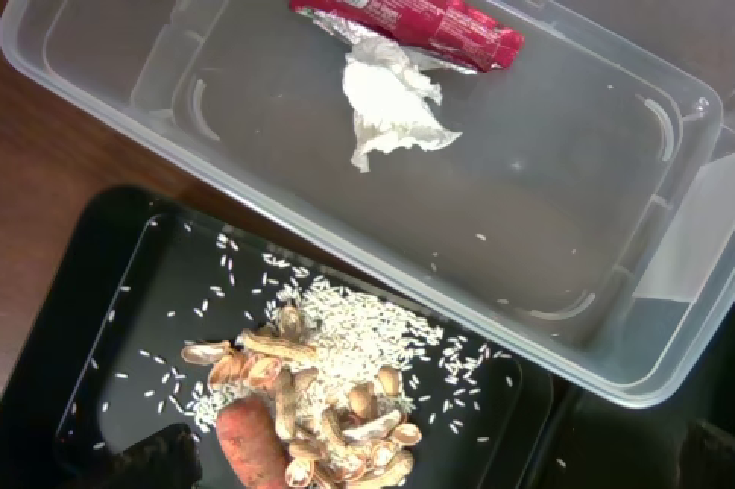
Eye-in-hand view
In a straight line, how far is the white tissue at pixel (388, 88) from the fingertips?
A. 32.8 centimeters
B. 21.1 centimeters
B. 21.1 centimeters
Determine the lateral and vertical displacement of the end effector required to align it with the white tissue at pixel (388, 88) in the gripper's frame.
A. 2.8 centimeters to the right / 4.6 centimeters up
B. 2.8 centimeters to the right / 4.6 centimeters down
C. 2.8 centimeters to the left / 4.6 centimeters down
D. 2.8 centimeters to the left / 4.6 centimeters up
D. 2.8 centimeters to the left / 4.6 centimeters up
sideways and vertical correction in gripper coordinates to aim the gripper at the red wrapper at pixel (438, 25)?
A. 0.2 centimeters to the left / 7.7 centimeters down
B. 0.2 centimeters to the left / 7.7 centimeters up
B. 0.2 centimeters to the left / 7.7 centimeters up
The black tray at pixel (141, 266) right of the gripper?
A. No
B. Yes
A. No
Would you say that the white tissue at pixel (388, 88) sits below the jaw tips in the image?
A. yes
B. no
B. no
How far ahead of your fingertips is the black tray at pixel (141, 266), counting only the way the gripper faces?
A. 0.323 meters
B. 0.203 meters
B. 0.203 meters
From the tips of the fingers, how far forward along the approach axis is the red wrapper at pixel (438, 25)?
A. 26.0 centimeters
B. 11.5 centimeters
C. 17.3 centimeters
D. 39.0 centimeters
A. 26.0 centimeters
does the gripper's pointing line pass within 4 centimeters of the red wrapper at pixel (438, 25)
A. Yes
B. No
B. No
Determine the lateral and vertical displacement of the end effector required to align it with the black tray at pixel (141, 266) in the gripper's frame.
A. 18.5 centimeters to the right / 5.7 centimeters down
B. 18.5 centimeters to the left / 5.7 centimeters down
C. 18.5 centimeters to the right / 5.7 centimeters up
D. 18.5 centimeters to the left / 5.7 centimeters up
B. 18.5 centimeters to the left / 5.7 centimeters down
